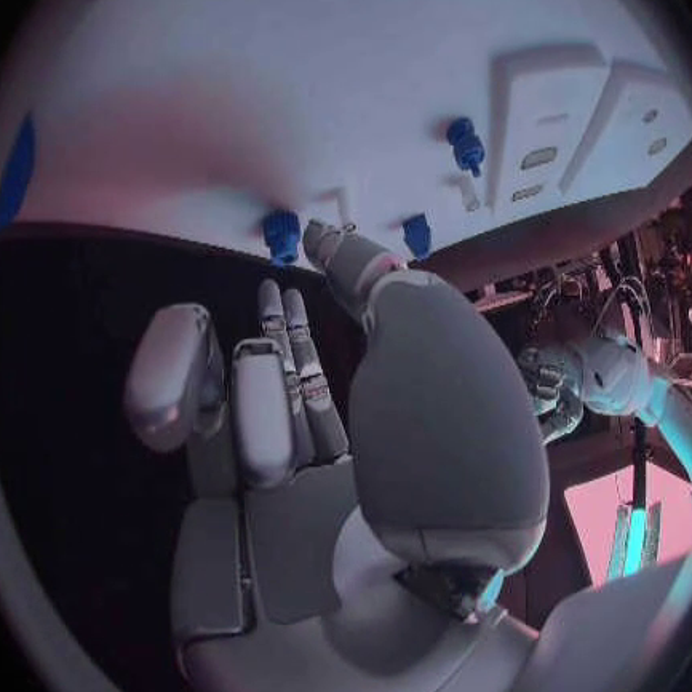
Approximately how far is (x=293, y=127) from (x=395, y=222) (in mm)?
103

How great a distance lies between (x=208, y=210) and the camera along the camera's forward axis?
8.7cm

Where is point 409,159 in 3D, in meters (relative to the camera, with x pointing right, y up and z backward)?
(0.031, 0.074, -0.088)

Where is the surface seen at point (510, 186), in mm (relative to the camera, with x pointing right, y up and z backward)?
(109, 84, -101)

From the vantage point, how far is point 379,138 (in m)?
0.07

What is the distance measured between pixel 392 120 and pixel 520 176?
9.6 centimetres

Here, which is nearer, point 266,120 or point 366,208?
point 266,120

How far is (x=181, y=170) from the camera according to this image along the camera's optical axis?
0.06 meters

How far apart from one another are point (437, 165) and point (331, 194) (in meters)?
0.06

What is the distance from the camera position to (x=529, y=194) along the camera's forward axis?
107mm

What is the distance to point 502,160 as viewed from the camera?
0.08m

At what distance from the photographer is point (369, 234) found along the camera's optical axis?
15.6cm

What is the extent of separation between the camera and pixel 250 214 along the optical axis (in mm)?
102

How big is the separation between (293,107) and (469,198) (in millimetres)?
105

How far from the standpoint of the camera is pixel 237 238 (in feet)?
0.38

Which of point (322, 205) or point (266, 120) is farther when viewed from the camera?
point (322, 205)

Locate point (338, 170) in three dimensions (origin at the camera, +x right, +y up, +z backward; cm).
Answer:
(-0.4, 6.7, -8.9)

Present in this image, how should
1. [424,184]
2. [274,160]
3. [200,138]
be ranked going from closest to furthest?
[200,138] < [274,160] < [424,184]

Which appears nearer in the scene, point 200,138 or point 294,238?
point 200,138

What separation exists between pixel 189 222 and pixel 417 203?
138mm

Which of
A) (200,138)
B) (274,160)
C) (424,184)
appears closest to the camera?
(200,138)

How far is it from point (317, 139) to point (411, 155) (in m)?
0.05

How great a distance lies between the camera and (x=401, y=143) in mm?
77
